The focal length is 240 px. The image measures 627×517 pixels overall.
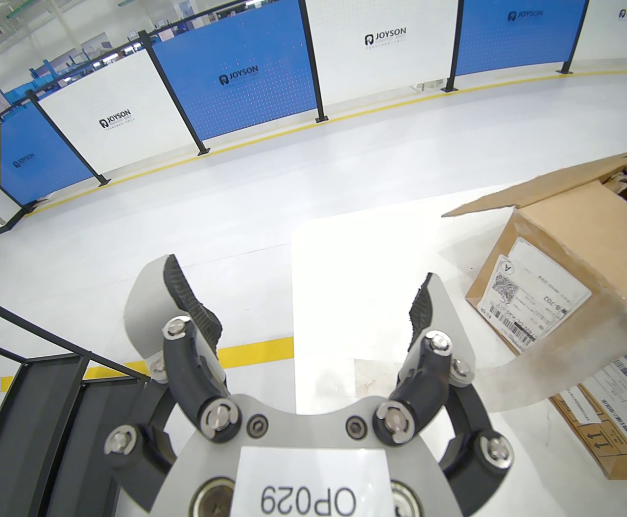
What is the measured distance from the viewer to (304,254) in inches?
18.45

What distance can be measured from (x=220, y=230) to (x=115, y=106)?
6.852 ft

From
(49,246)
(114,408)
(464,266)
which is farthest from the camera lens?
(49,246)

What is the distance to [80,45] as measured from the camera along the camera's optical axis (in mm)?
2284

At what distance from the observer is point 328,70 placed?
2297mm

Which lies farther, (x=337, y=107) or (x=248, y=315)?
(x=337, y=107)

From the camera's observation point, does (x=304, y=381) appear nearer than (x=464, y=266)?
Yes

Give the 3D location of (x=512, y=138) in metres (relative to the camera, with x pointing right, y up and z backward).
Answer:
(1.644, 0.976, -1.718)

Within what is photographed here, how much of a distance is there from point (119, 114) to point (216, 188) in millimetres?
1556

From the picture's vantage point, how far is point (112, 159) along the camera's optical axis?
106.23 inches

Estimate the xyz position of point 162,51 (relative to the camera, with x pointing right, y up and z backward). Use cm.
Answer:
(-132.5, 199.8, -205.5)

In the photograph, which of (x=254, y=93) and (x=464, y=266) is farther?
(x=254, y=93)

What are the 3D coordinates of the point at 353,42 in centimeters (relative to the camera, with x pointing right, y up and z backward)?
(49.3, 211.8, -214.3)

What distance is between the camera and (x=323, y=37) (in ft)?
6.90

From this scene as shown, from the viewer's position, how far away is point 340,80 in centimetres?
236.6

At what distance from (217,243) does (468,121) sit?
2.38 meters

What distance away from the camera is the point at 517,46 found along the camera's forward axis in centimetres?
217.7

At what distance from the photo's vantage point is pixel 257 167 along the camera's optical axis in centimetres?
217.3

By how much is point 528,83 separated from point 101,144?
15.873ft

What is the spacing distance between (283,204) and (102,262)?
1476mm

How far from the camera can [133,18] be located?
2.20 metres

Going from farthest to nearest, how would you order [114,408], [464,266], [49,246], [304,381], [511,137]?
[49,246]
[511,137]
[114,408]
[464,266]
[304,381]

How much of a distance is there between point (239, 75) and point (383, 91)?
1.55 metres
